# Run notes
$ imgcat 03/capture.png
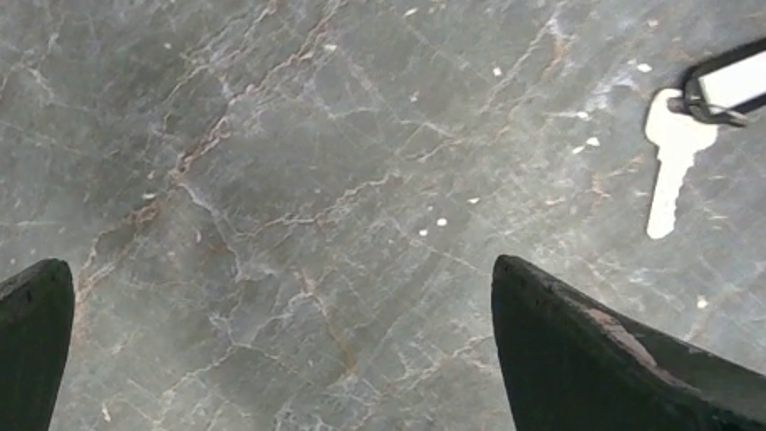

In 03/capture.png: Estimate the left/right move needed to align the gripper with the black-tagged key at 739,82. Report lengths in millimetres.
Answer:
Right: 161 mm
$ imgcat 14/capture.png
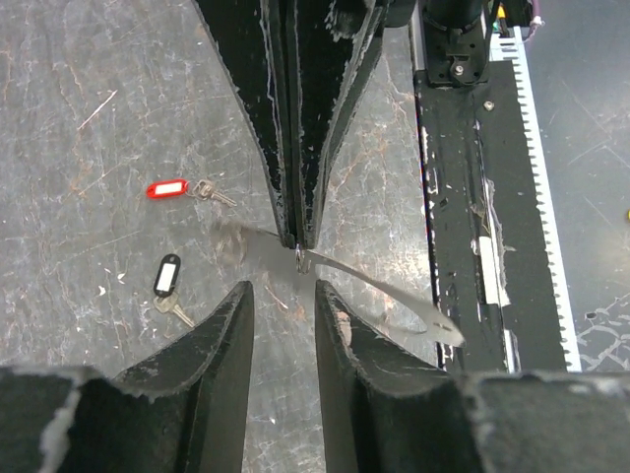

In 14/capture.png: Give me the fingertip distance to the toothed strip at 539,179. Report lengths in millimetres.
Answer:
About 416 mm
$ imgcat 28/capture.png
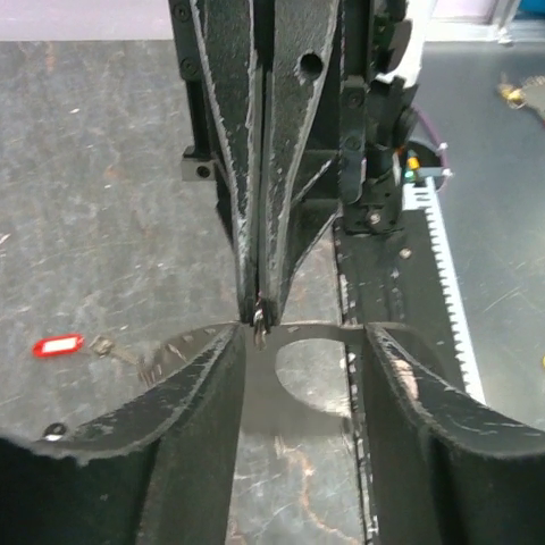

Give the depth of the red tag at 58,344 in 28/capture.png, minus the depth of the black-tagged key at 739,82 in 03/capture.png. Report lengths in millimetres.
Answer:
234 mm
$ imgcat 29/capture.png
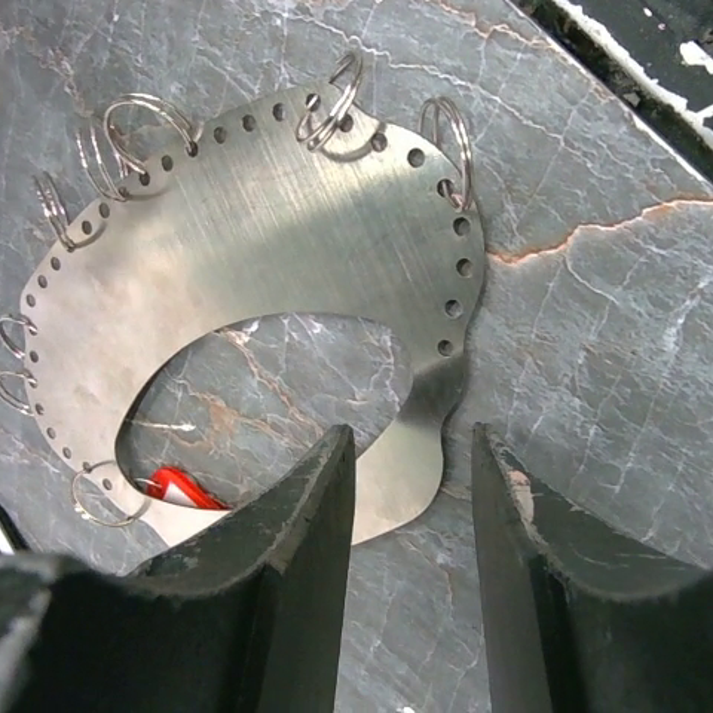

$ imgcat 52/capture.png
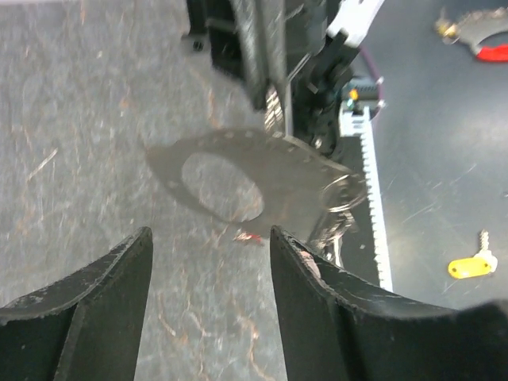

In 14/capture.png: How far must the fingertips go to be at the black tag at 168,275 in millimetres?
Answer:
About 330 mm
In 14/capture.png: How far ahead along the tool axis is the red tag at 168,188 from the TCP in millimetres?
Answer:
About 271 mm
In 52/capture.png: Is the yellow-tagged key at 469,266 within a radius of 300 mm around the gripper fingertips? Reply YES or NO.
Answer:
NO
